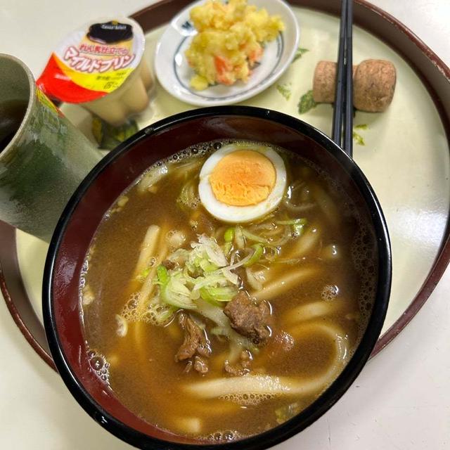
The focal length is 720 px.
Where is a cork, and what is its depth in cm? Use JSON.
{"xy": [363, 84], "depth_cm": 40.9}
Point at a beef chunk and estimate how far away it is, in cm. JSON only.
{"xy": [249, 318], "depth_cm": 35.8}
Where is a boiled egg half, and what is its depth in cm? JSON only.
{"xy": [242, 182], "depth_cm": 40.4}
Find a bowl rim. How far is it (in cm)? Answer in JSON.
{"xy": [340, 379], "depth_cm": 32.2}
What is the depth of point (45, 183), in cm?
39.1
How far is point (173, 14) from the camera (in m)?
0.48
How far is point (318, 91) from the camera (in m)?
0.42
